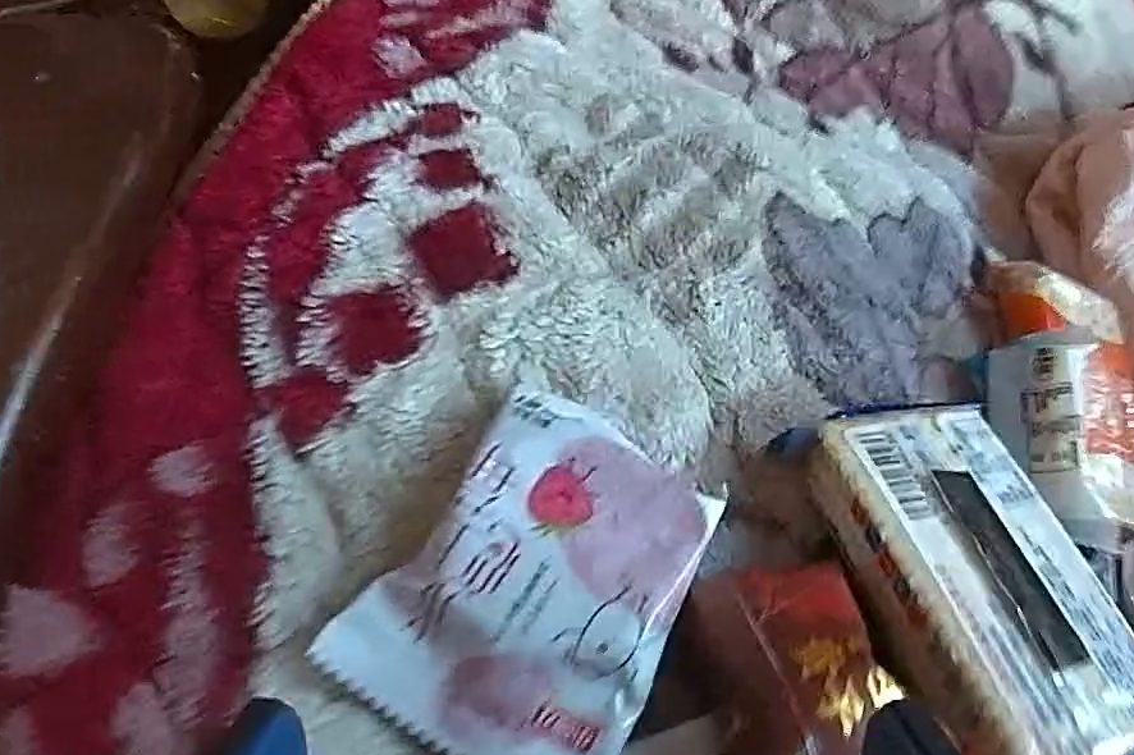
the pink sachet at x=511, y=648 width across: 5.2cm
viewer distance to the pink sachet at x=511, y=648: 14.9cm
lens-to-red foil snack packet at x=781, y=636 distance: 14.9cm
